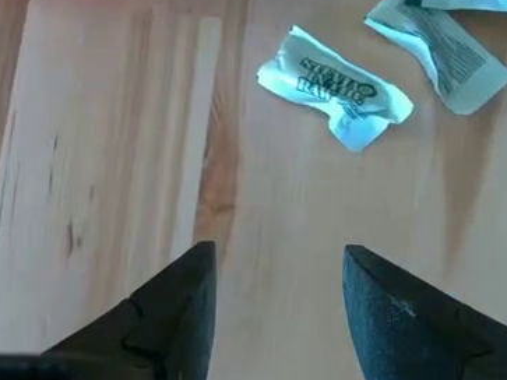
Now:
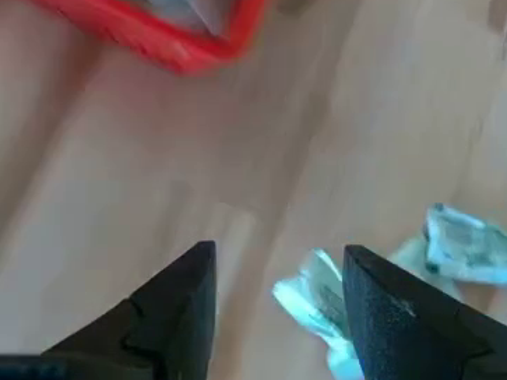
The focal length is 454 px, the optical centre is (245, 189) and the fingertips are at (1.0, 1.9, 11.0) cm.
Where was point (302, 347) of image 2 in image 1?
[298, 124]
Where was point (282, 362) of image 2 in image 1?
[283, 143]
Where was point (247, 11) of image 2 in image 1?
out of view
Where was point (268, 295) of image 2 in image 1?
[252, 85]
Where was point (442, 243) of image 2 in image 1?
out of view
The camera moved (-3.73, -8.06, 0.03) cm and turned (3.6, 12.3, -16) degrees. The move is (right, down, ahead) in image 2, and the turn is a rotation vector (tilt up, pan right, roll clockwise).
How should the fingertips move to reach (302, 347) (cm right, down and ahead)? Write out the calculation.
Same point in image 1: (298, 124)
Lens distortion: small
Corrected for the turn = (298, 124) rotated by (-3.6, -12.3, 16) degrees = (213, 156)
Disparity in y = 156 - 347 = -191 px
Pixels from centre = 156 - 189 = -33 px
Depth = (focal length * move down - pixels from centre * move ahead) / disparity = (454 * (-8.06) - (-33) * 0.03) / (-191) = (-3659.24 - (-0.99)) / (-191) = -3658.25 / (-191) = 19.2 cm
Right of the camera = (x - centre x) * depth / focal length = (302 - 245) * 19.2 / 454 = 2.4 cm
Down from the camera = (y - centre y) * depth / focal length = (347 - 189) * 19.2 / 454 = 6.7 cm
From the fingertips = (right, down, depth) - fingertips = (2.4, 6.7, 19.2) - (1.0, 1.9, 11.0) = (1.4, 4.8, 8.2) cm
Would the fingertips close on that exact spot? no
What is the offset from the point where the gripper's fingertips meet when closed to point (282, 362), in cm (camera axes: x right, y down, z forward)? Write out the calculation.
Same point in image 1: (283, 143)
Lens distortion: small
Corrected for the turn = (283, 143) rotated by (-3.6, -12.3, 16) degrees = (194, 170)
Disparity in y = 170 - 362 = -192 px
Pixels from centre = 170 - 189 = -19 px
Depth = (focal length * move down - pixels from centre * move ahead) / disparity = (454 * (-8.06) - (-19) * 0.03) / (-192) = (-3659.24 - (-0.57)) / (-192) = -3658.67 / (-192) = 19.1 cm
Right of the camera = (x - centre x) * depth / focal length = (282 - 245) * 19.1 / 454 = 1.6 cm
Down from the camera = (y - centre y) * depth / focal length = (362 - 189) * 19.1 / 454 = 7.3 cm
From the fingertips = (right, down, depth) - fingertips = (1.6, 7.3, 19.1) - (1.0, 1.9, 11.0) = (0.6, 5.4, 8.1) cm
Would the fingertips close on that exact spot? no
